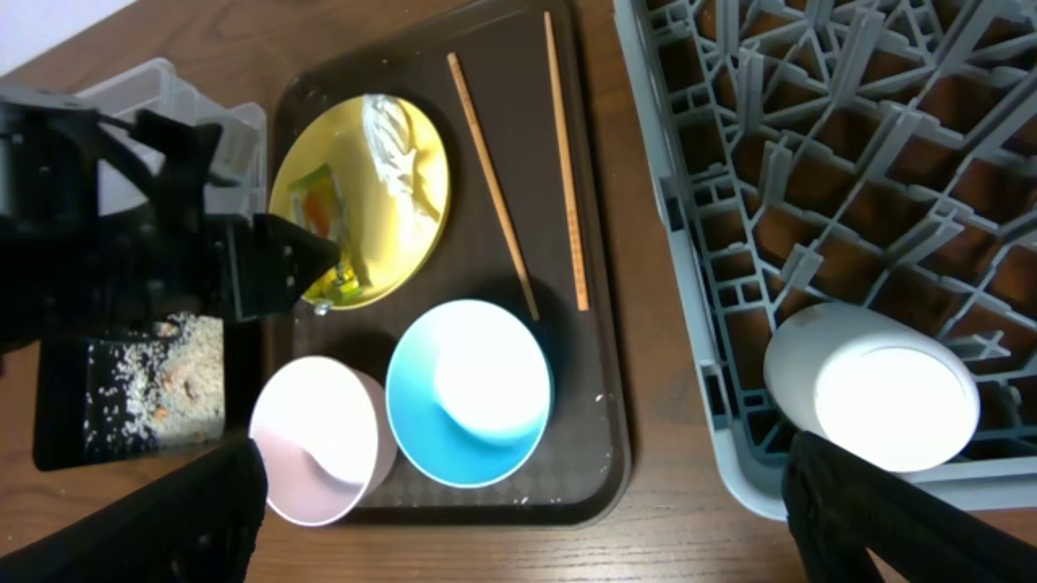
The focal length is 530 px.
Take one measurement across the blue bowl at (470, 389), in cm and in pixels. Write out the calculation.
Physical size ≈ 12.0 cm
Opposite edges: (469, 300), (469, 486)
Apparent size = 486 − 300 = 186 px
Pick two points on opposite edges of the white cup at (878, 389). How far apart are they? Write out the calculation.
Physical size ≈ 9.8 cm
Opposite edges: (774, 338), (972, 435)
Apparent size = √((972 − 774)² + (435 − 338)²) = 220 px
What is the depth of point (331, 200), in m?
0.457
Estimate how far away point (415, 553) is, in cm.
38.5
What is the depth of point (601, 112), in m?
0.382
